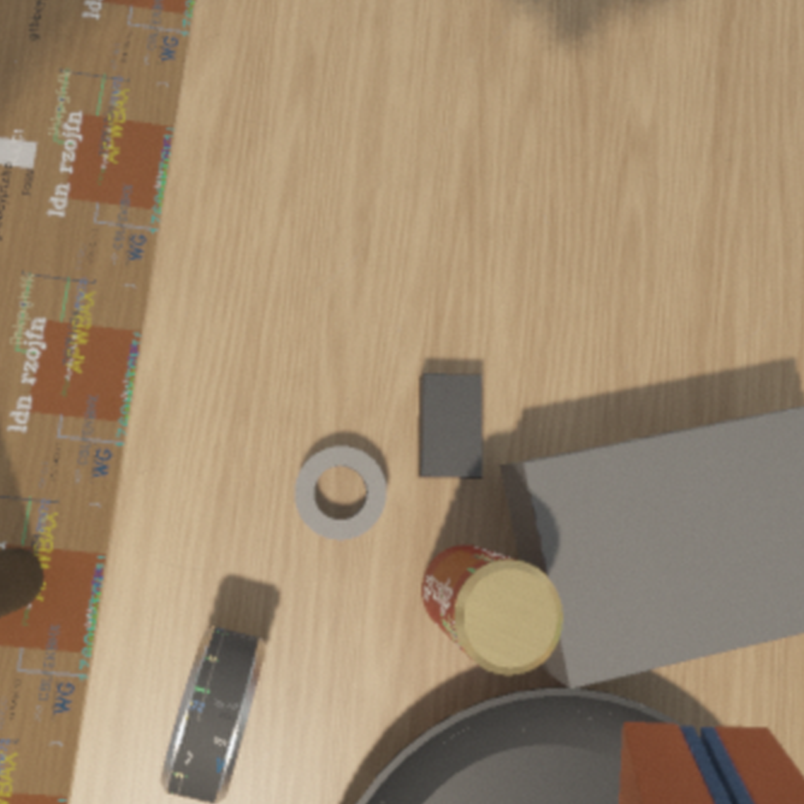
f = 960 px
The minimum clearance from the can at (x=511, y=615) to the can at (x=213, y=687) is 9.3 centimeters.
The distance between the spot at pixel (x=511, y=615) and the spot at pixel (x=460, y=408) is 15.5 centimeters.
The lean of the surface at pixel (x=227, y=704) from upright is 70°.
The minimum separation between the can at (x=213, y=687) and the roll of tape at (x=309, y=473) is 6.5 centimeters.
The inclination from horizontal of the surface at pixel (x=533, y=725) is 24°.
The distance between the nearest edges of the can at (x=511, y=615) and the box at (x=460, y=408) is 4.0 centimeters.
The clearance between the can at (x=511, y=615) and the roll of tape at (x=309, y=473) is 4.2 centimeters.
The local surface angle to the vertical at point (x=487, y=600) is 90°.
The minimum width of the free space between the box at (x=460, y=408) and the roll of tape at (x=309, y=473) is 2.1 centimeters.
